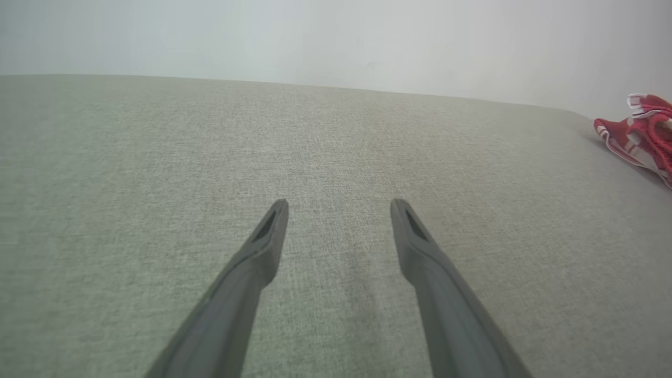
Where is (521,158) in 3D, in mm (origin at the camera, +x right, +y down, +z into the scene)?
(184, -42, 252)

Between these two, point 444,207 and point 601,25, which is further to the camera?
point 601,25

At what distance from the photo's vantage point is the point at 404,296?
128 millimetres

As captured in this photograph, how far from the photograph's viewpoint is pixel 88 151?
162 mm

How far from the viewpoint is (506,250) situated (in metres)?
0.16

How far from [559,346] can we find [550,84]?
779mm

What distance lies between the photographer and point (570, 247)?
173 mm

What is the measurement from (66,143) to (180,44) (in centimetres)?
33.5

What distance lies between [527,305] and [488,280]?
0.02 metres

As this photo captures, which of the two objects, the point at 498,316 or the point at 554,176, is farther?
the point at 554,176

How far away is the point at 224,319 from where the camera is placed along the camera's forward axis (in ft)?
0.20

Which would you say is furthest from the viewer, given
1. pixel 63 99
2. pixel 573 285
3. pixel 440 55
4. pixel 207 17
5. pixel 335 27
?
pixel 440 55

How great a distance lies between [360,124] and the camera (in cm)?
25.1

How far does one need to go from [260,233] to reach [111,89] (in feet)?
0.91

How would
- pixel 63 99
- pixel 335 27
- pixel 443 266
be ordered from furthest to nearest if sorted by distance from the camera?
pixel 335 27 → pixel 63 99 → pixel 443 266

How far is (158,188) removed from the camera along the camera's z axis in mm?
147

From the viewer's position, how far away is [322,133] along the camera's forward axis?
8.83 inches

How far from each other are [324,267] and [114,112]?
0.22 metres

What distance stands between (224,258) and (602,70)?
3.324 ft

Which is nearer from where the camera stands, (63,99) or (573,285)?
(573,285)

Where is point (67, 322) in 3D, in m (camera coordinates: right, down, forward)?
(-0.108, 0.049, 0.095)

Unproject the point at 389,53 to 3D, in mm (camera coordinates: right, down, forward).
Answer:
(103, -294, 505)

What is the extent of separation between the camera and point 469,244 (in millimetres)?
159
